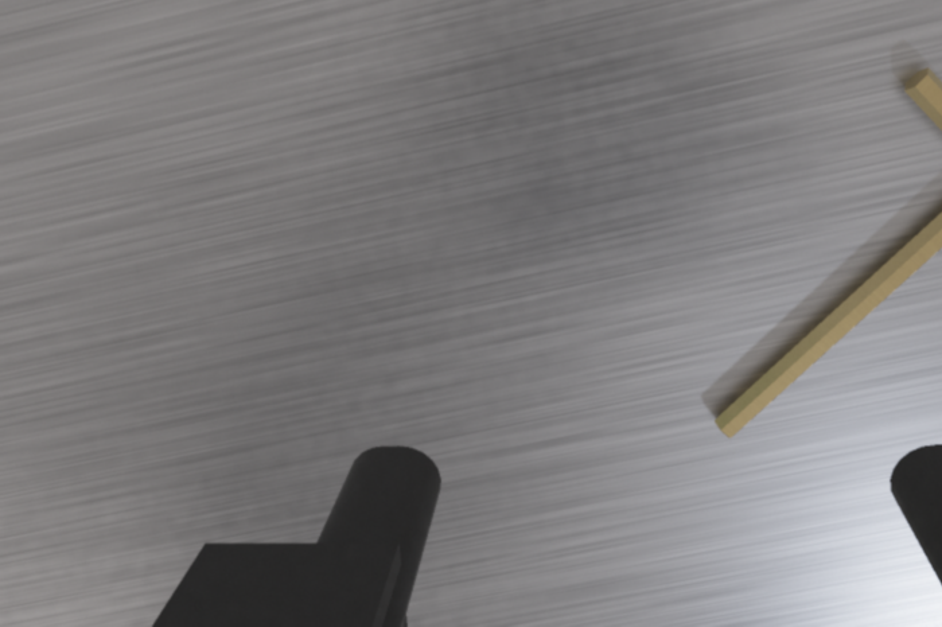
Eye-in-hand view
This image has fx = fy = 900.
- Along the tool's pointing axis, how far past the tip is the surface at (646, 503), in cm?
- The surface at (646, 503) is 7.9 cm ahead.
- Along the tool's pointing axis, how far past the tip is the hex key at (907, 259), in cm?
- The hex key at (907, 259) is 7.6 cm ahead.
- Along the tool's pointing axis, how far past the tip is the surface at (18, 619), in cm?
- The surface at (18, 619) is 7.3 cm ahead.
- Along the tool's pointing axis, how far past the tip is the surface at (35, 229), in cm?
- The surface at (35, 229) is 7.6 cm ahead.
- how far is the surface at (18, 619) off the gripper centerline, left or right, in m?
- I'd say 0.162 m left.
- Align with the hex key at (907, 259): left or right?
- Confirmed: right.
